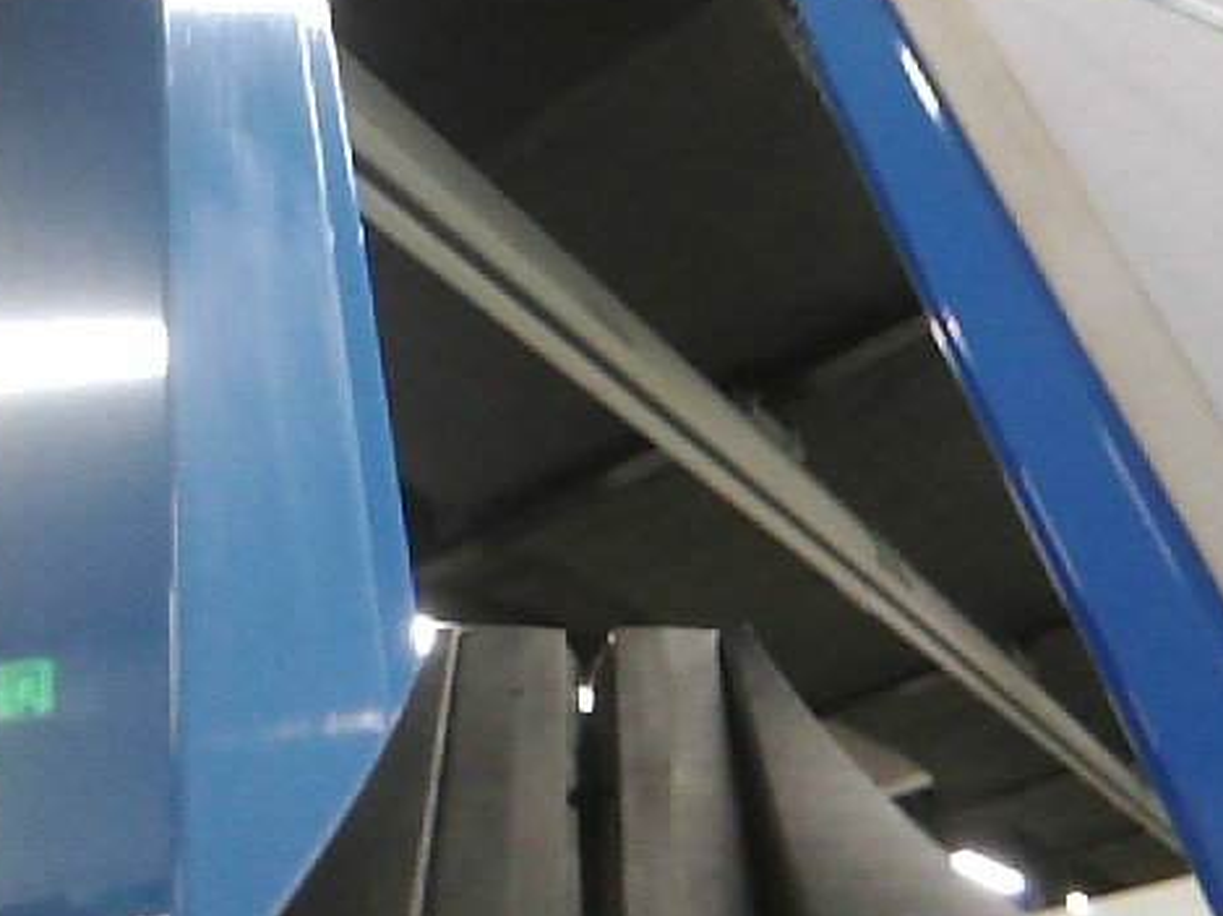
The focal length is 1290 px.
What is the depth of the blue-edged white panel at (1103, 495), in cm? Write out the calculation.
Actual size ~ 5.9 cm
Opposite edges: (1031, 531), (1153, 472)
Size in pixels = sqrt((1153 - 1031)**2 + (531 - 472)**2) = 136 px
Depth = focal length * actual size / size in pixels = 1290 * 5.9 / 136 = 56.0 cm
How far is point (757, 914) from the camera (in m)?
0.079
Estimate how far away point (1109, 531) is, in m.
0.531
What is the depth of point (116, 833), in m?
0.233
